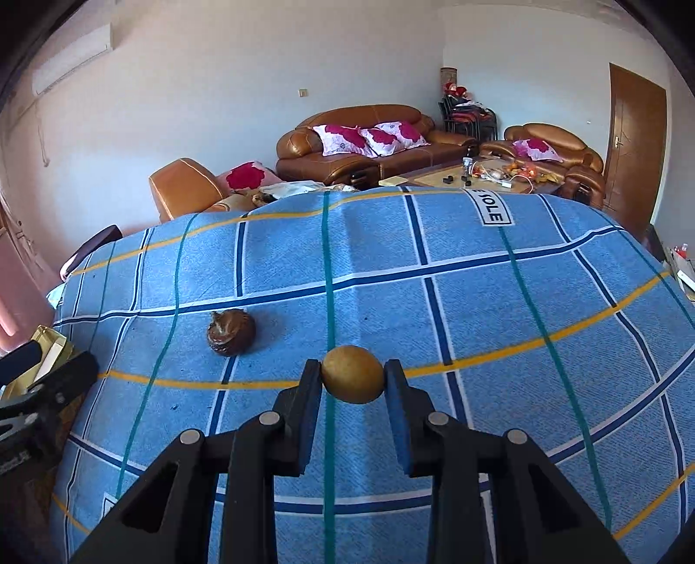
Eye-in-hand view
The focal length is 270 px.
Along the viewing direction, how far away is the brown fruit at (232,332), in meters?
About 0.183 meters.

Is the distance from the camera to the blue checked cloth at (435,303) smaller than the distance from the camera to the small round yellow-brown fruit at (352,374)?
No.

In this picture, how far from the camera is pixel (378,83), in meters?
About 2.415 meters.

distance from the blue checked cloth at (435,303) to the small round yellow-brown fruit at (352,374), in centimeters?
About 10.9 centimeters.

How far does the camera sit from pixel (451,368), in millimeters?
About 159 millimeters.

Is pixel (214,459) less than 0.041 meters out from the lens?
No.

